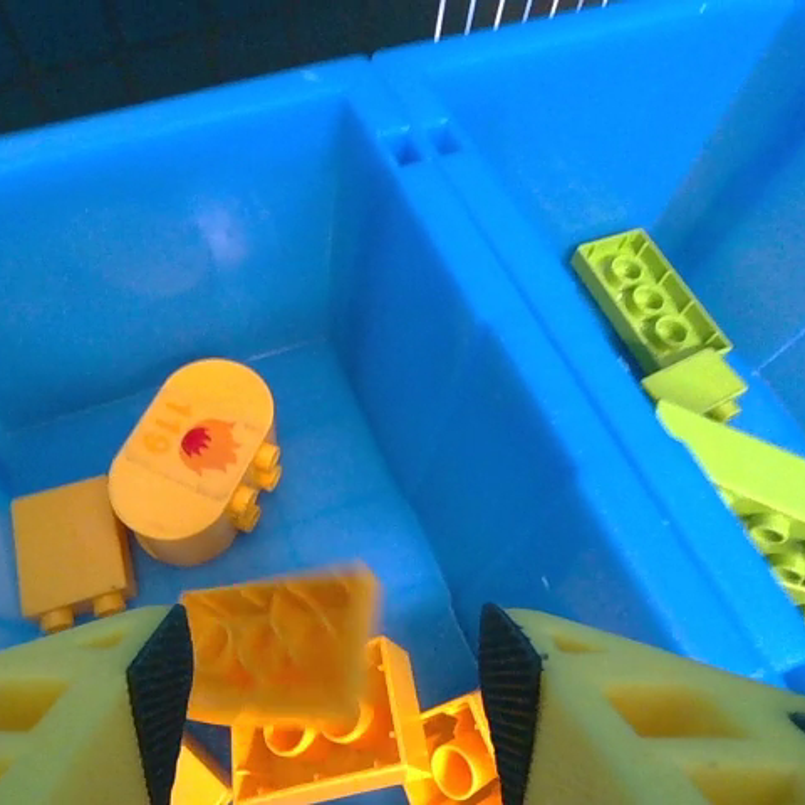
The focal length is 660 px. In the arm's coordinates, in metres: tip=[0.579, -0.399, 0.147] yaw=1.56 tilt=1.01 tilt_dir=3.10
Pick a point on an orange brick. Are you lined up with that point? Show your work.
Orange brick: at (314, 762)
Spot straight below the gripper: (323, 685)
Gap right in the image ~ -0.001 m
Gap up in the image ~ -0.013 m
Image right, in the arm's axes = (cos(yaw), sin(yaw)) = (cos(1.56), sin(1.56)) = (0.011, 1.000)
Image up, in the arm's axes = (-sin(yaw), cos(yaw)) = (-1.000, 0.011)
Move = gap right * image right + gap up * image up = -0.001 * (0.011, 1.000) + (-0.013) * (-1.000, 0.011) = (0.013, -0.001) m
Goal = tip + move = (0.579, -0.399) + (0.013, -0.001) = (0.592, -0.400) m
Length of the move = sqrt(0.013**2 + (-0.001)**2) = 0.013 m
Lined up (within 0.02 m)? 0.013 < 0.02, so yes
